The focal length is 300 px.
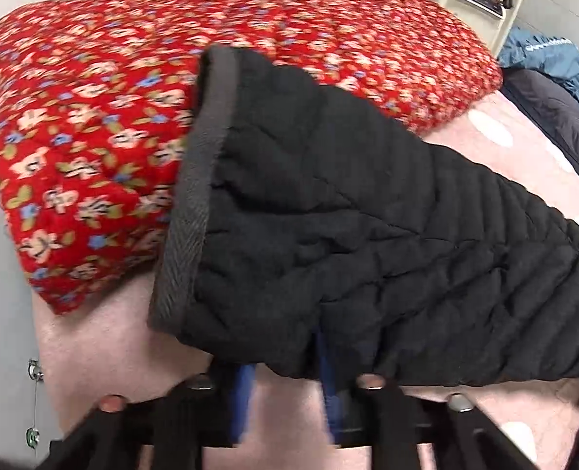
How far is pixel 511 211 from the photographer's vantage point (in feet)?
0.495

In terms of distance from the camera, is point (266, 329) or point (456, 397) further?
point (266, 329)

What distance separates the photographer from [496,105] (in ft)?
1.225

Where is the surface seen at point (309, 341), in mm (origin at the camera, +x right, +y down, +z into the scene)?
(8, 39, 106)

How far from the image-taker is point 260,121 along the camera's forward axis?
97mm

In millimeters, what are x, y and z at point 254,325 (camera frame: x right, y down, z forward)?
(-11, 29, 92)

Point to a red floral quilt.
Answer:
(152, 125)

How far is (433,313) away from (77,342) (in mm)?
179

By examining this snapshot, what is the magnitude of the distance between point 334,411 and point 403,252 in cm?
7.9

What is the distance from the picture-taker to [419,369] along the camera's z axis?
0.381ft

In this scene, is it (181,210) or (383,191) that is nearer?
(181,210)

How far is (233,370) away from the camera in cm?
8.6

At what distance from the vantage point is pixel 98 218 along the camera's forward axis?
0.325 feet

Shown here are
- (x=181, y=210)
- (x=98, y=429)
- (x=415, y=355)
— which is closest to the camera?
(x=98, y=429)

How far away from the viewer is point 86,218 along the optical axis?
96 millimetres

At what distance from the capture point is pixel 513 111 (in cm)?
38.8

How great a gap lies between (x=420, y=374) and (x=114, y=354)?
14.9 centimetres

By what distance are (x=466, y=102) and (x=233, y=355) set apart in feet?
1.075

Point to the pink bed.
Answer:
(103, 350)
